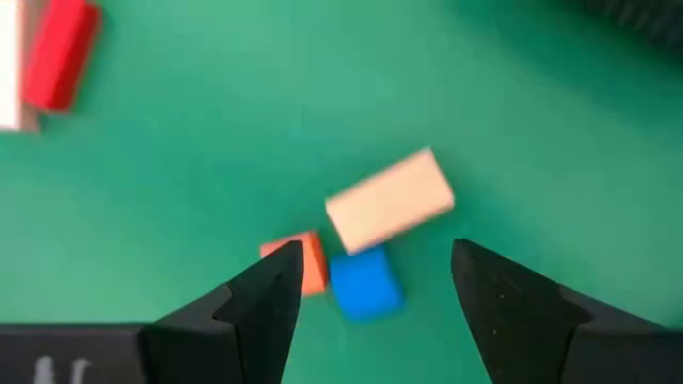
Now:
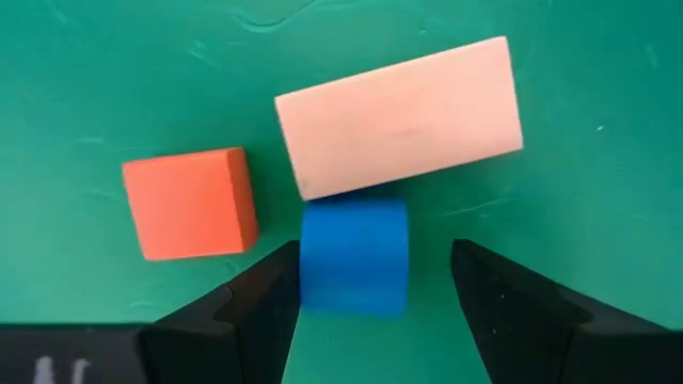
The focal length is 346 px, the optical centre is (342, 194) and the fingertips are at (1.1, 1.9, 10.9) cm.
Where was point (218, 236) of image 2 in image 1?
[310, 280]
